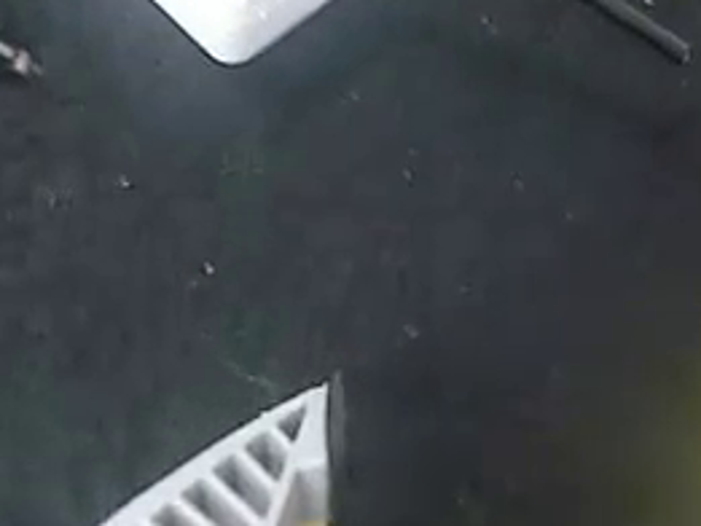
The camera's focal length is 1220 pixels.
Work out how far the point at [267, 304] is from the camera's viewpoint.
0.176 metres.
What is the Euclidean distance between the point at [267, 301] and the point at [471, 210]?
0.034 metres.
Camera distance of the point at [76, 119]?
0.181 metres.
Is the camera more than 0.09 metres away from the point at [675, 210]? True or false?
True.
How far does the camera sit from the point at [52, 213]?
0.176 metres.
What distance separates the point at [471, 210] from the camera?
0.185 metres.
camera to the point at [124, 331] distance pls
0.172 metres.
